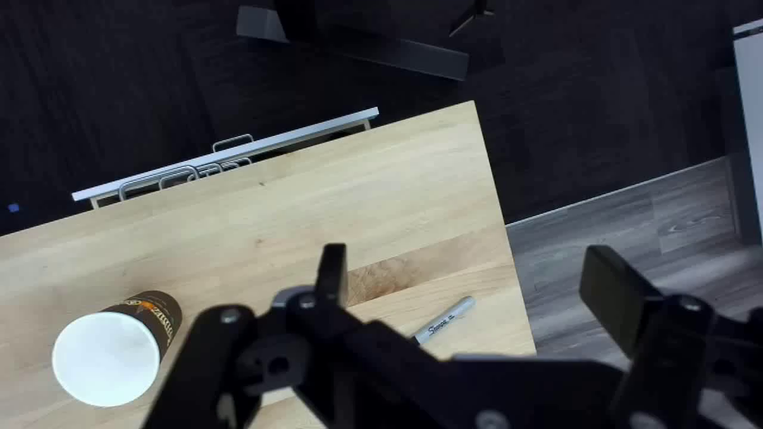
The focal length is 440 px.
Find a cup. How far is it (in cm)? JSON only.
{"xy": [160, 311], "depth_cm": 44.8}
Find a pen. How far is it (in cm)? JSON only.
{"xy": [443, 320], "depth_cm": 53.5}
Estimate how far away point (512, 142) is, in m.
1.474
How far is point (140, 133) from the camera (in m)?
1.320
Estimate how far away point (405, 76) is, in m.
1.400
